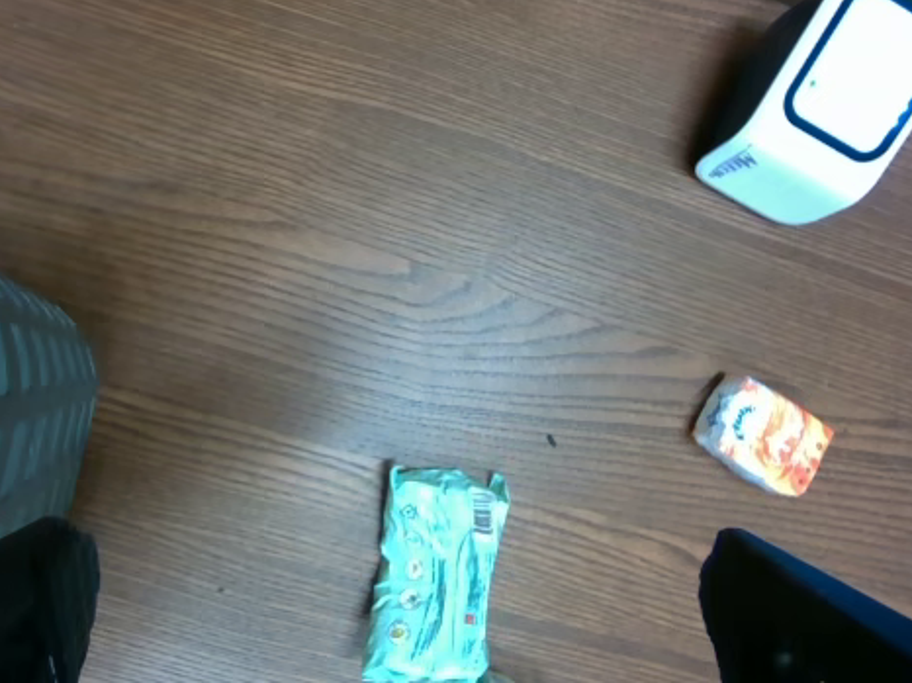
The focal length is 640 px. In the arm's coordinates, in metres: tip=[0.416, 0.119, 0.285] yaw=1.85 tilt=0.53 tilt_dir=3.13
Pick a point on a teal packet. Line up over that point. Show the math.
Teal packet: at (443, 509)
Spot straight below the gripper: (308, 411)
Offset right in the image ≈ 0.078 m
Offset up in the image ≈ -0.056 m
Image right, in the arm's axes = (cos(yaw), sin(yaw)) = (cos(1.85), sin(1.85)) = (-0.276, 0.961)
Image up, in the arm's axes = (-sin(yaw), cos(yaw)) = (-0.961, -0.276)
Move = offset right × image right + offset up × image up = 0.078 × (-0.276, 0.961) + (-0.056) × (-0.961, -0.276) = (0.032, 0.090) m
Target = tip + move = (0.416, 0.119) + (0.032, 0.090) = (0.448, 0.209) m
Distance to move = √(0.032² + 0.090²) = 0.096 m
Lined up before moving (within 0.02 m)? 0.096 ≥ 0.02, so no
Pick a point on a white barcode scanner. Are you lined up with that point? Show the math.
White barcode scanner: at (856, 55)
Spot straight below the gripper: (308, 411)
Offset right in the image ≈ 0.301 m
Offset up in the image ≈ 0.207 m
Image right, in the arm's axes = (cos(yaw), sin(yaw)) = (cos(1.85), sin(1.85)) = (-0.276, 0.961)
Image up, in the arm's axes = (-sin(yaw), cos(yaw)) = (-0.961, -0.276)
Move = offset right × image right + offset up × image up = 0.301 × (-0.276, 0.961) + 0.207 × (-0.961, -0.276) = (-0.282, 0.232) m
Target = tip + move = (0.416, 0.119) + (-0.282, 0.232) = (0.134, 0.351) m
Distance to move = √((-0.282)² + 0.232²) = 0.365 m
Lined up (within 0.02 m)? 0.365 ≥ 0.02, so no
